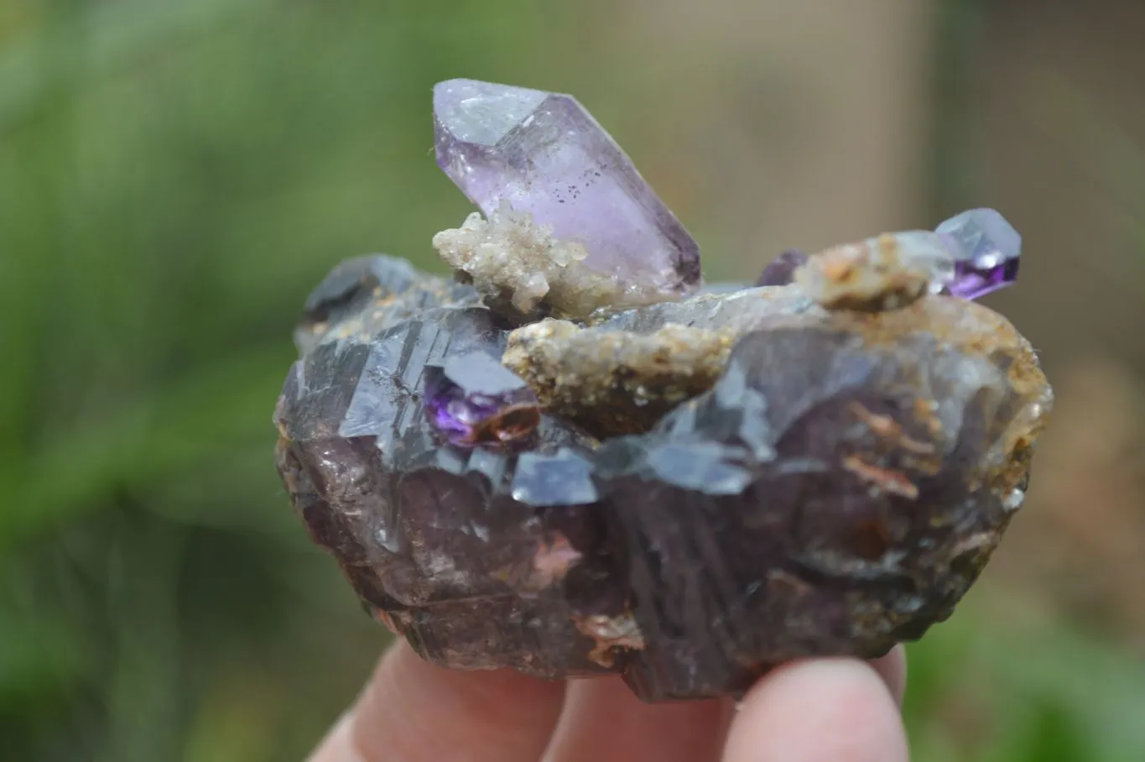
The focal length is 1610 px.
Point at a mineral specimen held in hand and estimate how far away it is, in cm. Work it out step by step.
Pixel: (658, 457)
Edges: (281, 463), (1031, 451)
Apparent span = √((1031 - 281)² + (463 - 451)²) = 750 px
Real span ≈ 7.0 cm
Distance from the camera = focal length · real span / apparent span = 1610 · 7.0 / 750 = 15.0 cm
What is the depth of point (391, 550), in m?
0.157
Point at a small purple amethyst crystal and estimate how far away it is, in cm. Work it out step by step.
Pixel: (561, 180)
Edges: (435, 88), (699, 279)
Apparent span = √((699 - 435)² + (279 - 88)²) = 326 px
Real span ≈ 3.4 cm
Distance from the camera = focal length · real span / apparent span = 1610 · 3.4 / 326 = 16.8 cm
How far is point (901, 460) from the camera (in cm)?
14.4
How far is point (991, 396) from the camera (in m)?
0.147
